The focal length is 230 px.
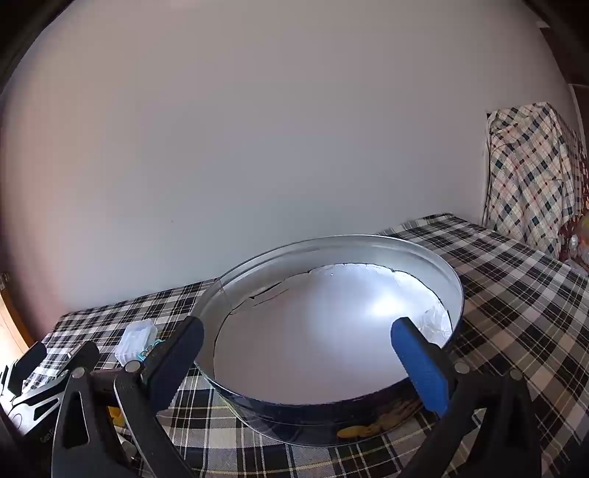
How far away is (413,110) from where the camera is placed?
377 mm

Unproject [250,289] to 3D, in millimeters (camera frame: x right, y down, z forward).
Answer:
(-65, 52, 313)

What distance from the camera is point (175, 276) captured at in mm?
420

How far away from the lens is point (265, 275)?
325 mm

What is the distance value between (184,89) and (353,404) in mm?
490

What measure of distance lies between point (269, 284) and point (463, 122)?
0.625 meters

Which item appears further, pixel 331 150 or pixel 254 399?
pixel 331 150

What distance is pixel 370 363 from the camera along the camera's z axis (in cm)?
17.9

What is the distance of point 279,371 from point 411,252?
20.0 cm

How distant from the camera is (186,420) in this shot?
148 millimetres

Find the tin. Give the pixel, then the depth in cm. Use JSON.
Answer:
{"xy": [331, 250], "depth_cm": 33.0}

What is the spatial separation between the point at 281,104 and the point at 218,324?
37.0cm

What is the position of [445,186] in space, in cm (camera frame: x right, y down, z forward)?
(37.2, -16.6, 45.9)

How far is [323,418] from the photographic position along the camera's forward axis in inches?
3.83

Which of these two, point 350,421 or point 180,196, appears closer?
point 350,421

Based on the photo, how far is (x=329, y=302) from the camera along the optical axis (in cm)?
27.7

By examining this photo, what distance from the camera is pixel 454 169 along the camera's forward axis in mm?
446

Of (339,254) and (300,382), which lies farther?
(339,254)
